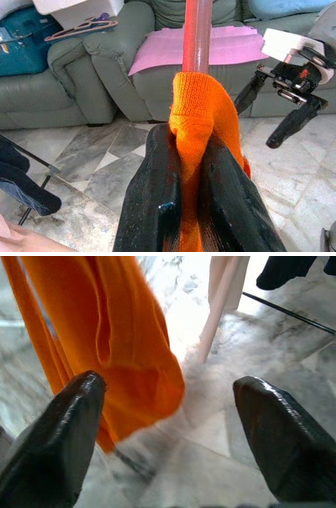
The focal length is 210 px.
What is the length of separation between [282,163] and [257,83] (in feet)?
2.666

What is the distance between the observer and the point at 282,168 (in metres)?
0.941

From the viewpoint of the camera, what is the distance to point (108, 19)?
41.40 inches

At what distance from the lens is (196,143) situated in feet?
0.228

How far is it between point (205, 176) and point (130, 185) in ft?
0.077

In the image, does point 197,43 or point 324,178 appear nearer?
point 197,43

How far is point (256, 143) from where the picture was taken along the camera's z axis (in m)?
1.054

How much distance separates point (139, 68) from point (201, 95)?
886 mm

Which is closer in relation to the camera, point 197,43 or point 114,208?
point 197,43

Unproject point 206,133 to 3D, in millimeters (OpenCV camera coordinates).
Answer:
(13, 3, 71)

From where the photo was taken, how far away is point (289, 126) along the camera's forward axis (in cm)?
23.4

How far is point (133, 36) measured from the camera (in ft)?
3.357

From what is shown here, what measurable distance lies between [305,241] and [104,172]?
90.2cm

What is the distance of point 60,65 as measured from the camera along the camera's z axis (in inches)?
40.65

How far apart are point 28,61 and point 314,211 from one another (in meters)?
1.428

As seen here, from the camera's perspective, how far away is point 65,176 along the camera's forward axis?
112.0cm

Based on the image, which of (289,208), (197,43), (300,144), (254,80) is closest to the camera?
(197,43)

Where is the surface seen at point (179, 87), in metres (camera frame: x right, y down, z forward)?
(0.003, -0.013, 0.072)

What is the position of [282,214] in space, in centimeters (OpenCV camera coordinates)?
(43.8, 34.7, 81.1)

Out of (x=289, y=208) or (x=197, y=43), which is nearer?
(x=197, y=43)

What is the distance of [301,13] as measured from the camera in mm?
1030

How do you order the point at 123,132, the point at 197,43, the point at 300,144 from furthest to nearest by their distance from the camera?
the point at 123,132
the point at 300,144
the point at 197,43
